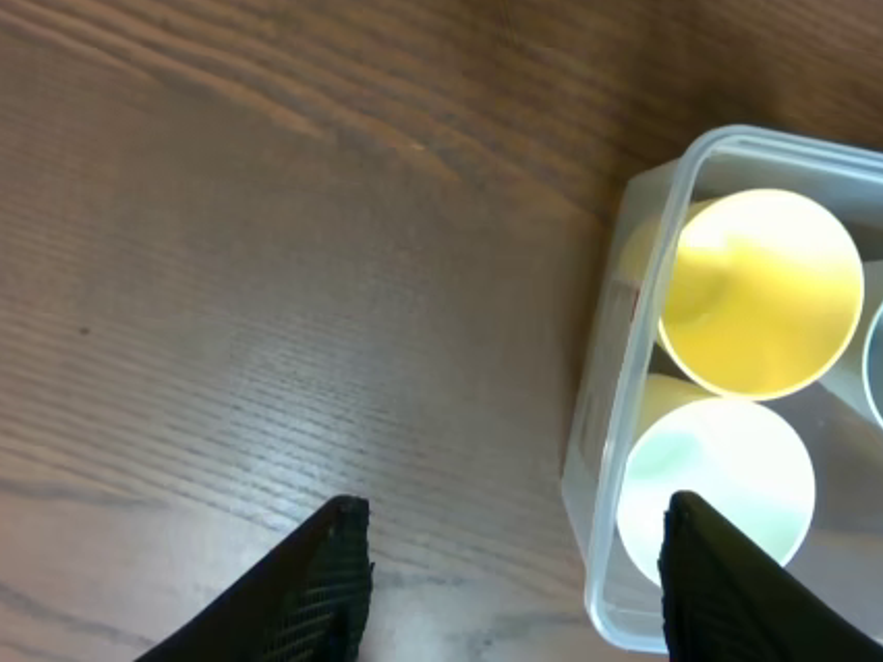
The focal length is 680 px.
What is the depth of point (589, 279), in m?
0.32
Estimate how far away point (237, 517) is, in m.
0.31
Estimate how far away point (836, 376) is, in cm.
26.5
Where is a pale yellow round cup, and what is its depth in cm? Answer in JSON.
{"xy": [765, 297], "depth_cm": 28.6}
